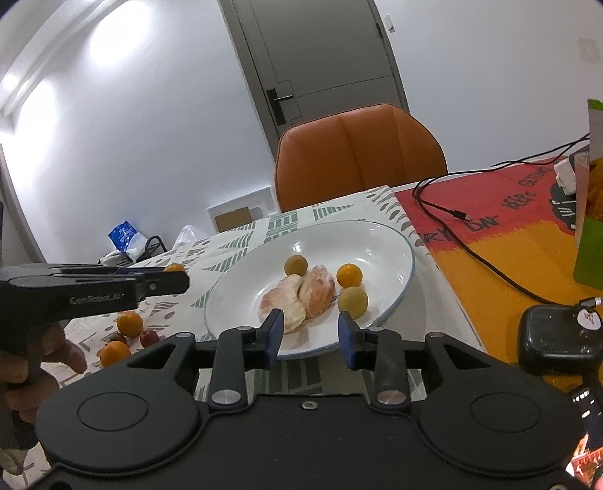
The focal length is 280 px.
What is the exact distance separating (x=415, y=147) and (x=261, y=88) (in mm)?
1170

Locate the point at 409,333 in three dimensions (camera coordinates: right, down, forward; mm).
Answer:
(78, 66, 205)

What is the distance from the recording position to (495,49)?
542mm

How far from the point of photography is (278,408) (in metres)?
0.05

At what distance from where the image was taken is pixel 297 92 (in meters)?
1.48

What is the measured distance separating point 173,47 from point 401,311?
1.96 metres

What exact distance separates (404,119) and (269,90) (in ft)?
3.56

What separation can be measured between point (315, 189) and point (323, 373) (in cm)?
59.0

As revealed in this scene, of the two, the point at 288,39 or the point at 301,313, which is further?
the point at 288,39

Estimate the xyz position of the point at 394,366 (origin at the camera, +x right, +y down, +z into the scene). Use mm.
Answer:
(23, 32, 71)

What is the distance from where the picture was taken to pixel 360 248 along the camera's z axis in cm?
30.4

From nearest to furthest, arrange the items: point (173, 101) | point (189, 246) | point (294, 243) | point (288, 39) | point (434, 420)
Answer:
point (434, 420) < point (294, 243) < point (189, 246) < point (288, 39) < point (173, 101)

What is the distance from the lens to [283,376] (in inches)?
8.23

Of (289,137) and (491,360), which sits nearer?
(491,360)

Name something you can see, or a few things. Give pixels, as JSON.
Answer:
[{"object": "cloth", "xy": [188, 279]}]

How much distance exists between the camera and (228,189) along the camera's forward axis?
175.0 centimetres

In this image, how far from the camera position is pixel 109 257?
175.7 cm

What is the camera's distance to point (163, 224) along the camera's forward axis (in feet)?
6.06
